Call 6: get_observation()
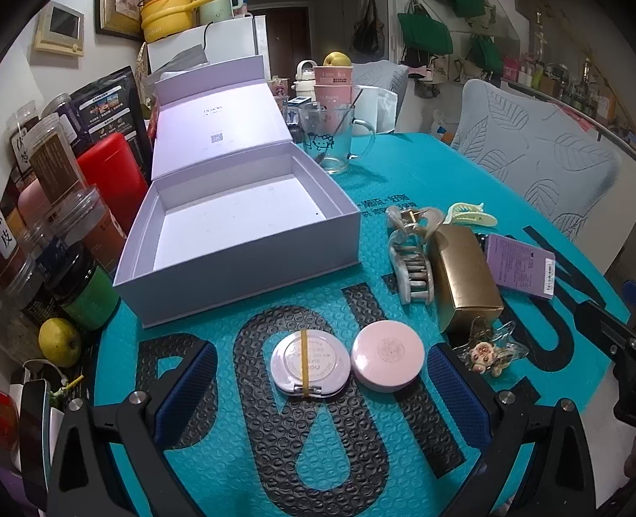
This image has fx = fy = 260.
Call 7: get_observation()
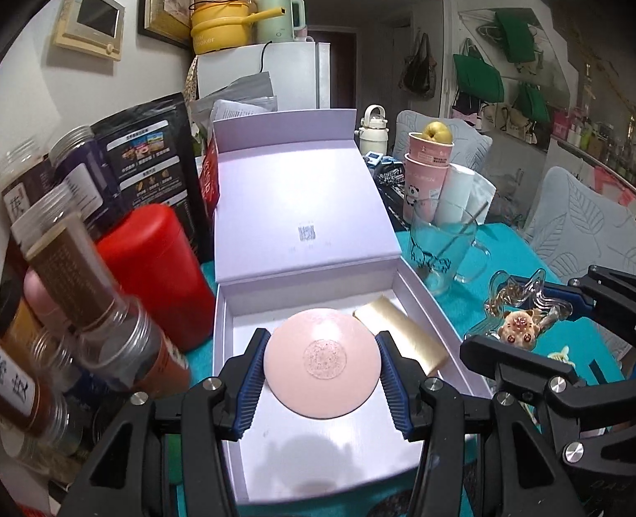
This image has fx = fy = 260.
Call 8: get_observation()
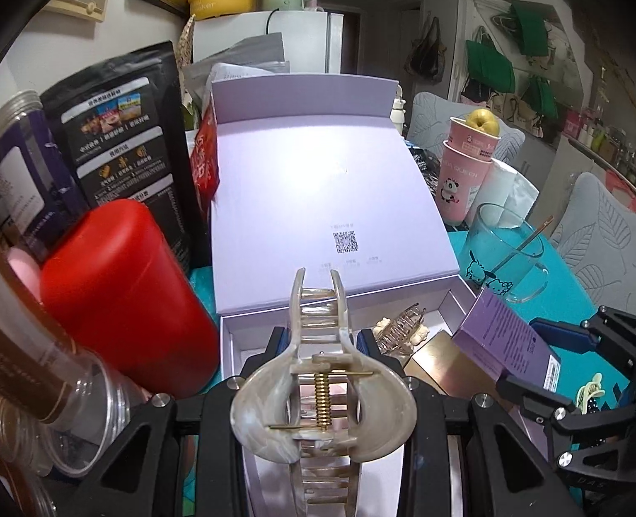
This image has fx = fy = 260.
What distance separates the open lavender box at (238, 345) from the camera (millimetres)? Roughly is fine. 205 mm
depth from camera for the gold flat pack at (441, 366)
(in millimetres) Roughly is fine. 168 mm
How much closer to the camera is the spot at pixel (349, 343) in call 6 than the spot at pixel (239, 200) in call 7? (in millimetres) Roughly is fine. 130 mm
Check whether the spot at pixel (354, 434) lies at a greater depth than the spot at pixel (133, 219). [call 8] no
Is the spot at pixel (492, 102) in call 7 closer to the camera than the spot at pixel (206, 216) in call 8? no
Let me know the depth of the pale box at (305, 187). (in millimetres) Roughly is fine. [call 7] 330 mm
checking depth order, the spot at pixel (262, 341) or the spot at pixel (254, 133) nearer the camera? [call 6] the spot at pixel (262, 341)
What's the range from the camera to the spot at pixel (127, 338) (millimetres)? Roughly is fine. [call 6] 186 mm
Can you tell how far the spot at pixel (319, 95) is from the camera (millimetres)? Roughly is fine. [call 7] 841 mm
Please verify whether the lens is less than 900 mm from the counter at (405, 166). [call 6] yes
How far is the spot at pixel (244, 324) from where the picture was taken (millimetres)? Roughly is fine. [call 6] 198 mm
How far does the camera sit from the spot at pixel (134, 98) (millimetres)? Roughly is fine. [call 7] 411 mm
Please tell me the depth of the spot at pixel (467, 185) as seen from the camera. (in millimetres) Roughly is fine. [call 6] 352 mm
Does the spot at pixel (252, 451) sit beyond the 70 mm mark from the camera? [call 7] yes
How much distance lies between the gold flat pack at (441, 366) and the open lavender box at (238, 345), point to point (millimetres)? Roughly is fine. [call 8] 170 mm
